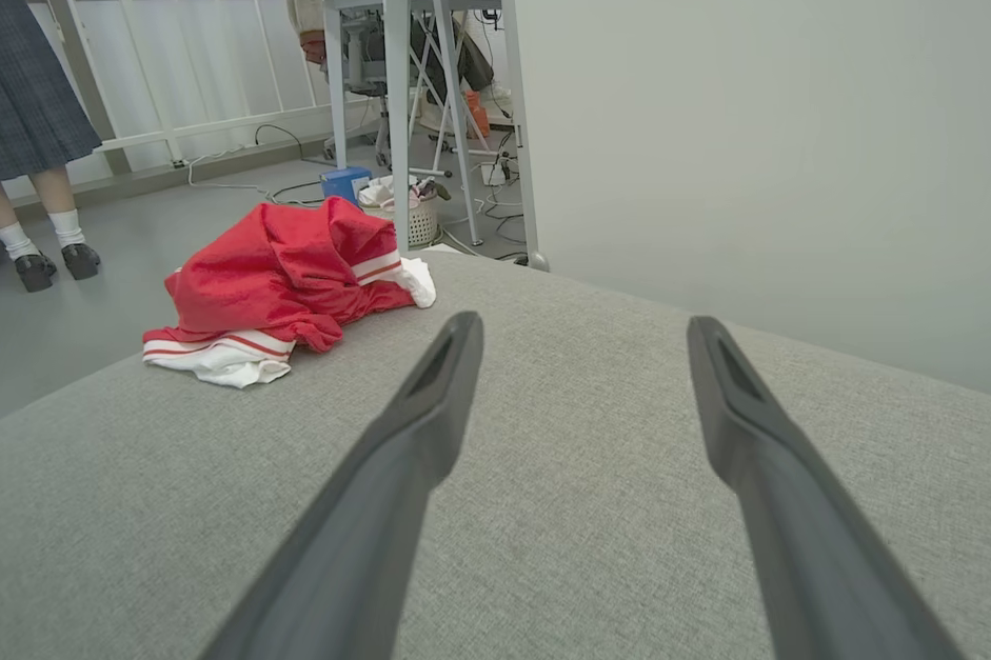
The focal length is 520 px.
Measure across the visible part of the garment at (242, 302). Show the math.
Real span ~ 23.2 cm
Edge pixels: (143, 349), (394, 232)
Apparent span = sqrt((394 - 143)**2 + (349 - 232)**2) = 277 px
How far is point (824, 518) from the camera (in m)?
0.063
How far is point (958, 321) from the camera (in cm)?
50.0
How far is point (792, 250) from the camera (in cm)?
58.5
